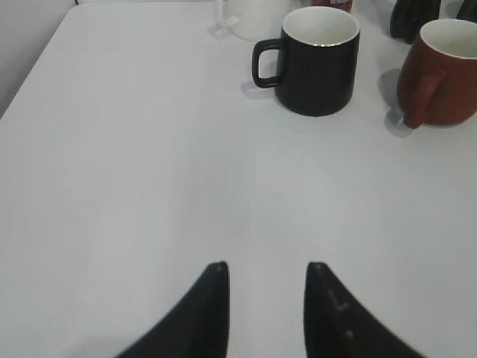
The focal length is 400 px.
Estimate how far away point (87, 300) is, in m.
0.308
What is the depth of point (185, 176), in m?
0.393
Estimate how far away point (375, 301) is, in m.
0.306
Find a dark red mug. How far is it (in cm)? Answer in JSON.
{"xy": [446, 78], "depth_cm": 39.3}
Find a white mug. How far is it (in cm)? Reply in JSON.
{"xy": [254, 20], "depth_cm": 54.4}
